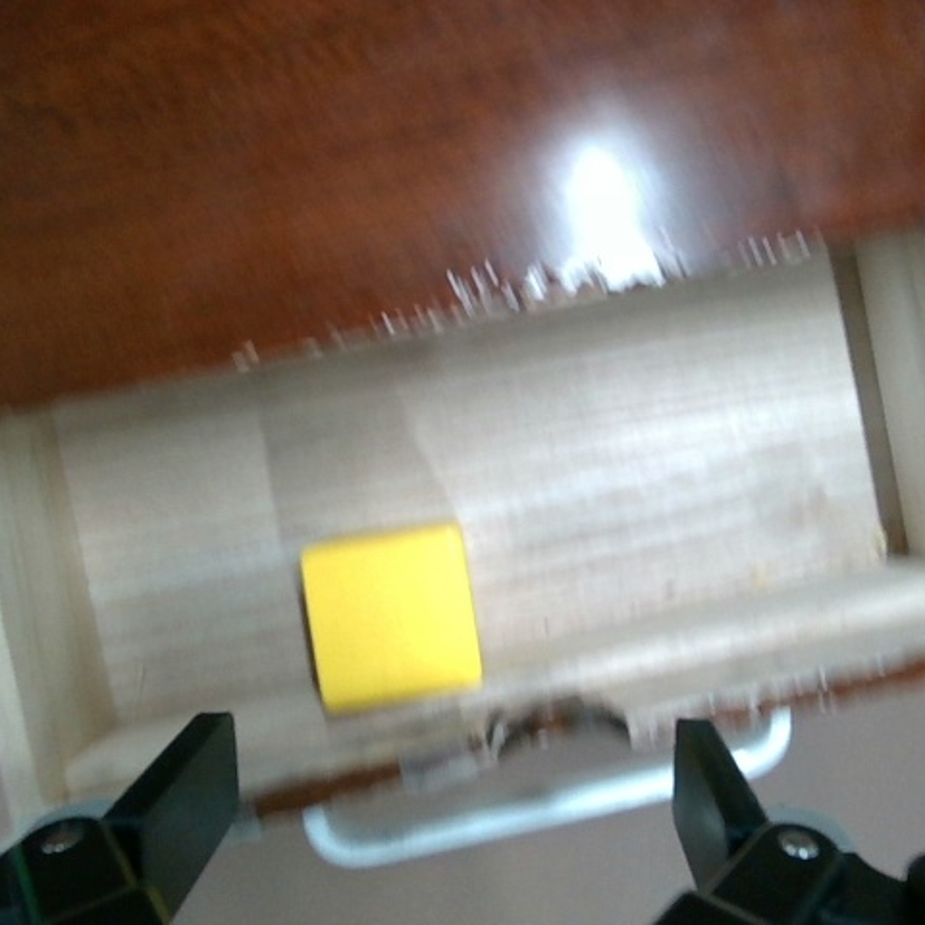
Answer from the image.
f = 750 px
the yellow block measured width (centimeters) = 5.0
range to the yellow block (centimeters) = 22.7
